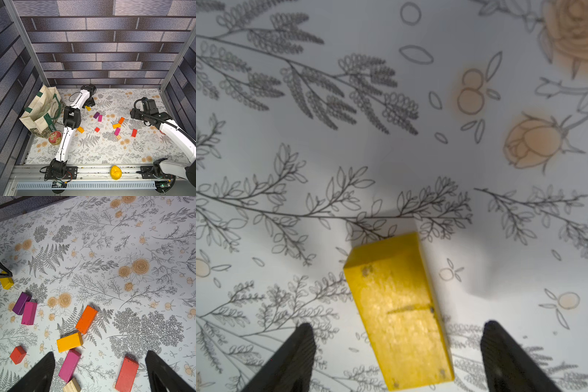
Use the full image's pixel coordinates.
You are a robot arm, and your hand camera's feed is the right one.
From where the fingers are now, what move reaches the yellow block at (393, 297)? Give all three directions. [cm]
left: 0.1, up: 1.4, forward: 0.4

